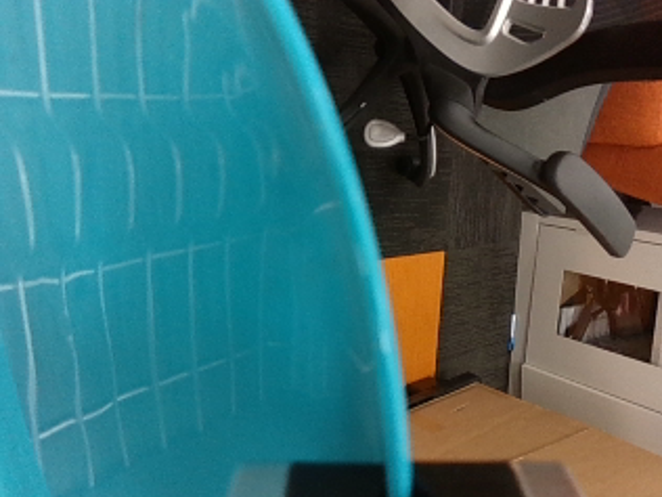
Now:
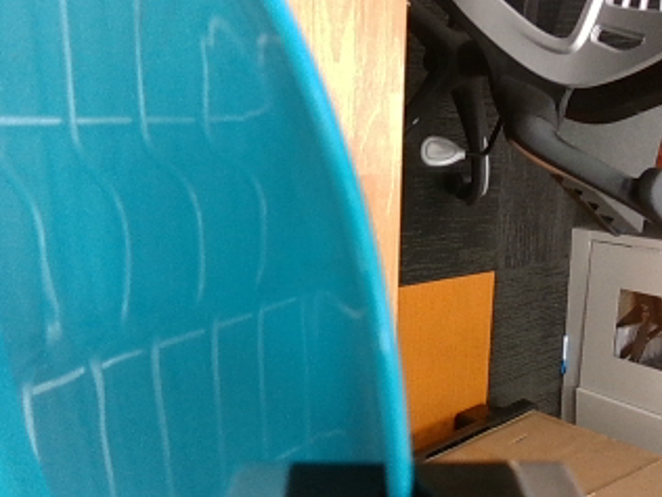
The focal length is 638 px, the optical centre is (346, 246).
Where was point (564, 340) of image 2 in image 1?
[512, 319]
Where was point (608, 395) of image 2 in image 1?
[551, 371]
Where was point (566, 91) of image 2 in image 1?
[482, 79]
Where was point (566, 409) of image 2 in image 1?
[513, 385]
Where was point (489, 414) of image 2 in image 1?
[434, 385]
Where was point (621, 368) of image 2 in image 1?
[564, 346]
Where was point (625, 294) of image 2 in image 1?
[571, 276]
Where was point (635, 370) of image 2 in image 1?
[579, 348]
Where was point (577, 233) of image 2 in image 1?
[526, 217]
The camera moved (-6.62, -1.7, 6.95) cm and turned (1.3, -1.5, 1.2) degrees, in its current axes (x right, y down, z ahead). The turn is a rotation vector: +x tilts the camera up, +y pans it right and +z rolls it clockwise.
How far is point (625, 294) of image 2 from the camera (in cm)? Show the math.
Same point in image 1: (571, 276)
Lens distortion: small
Corrected for the turn = (571, 276) rotated by (-1.3, 1.5, -1.2) degrees = (591, 286)
Parallax in x = 591 − 625 = -34 px
Pixels from centre = 591 − 346 = 245 px
Depth = (focal length × move right − pixels from centre × move ahead) ÷ parallax = (638 × (-6.62) − 245 × 6.95) ÷ (-34) = (-4223.56 − 1702.75) ÷ (-34) = -5926.31 ÷ (-34) = 174.3 cm
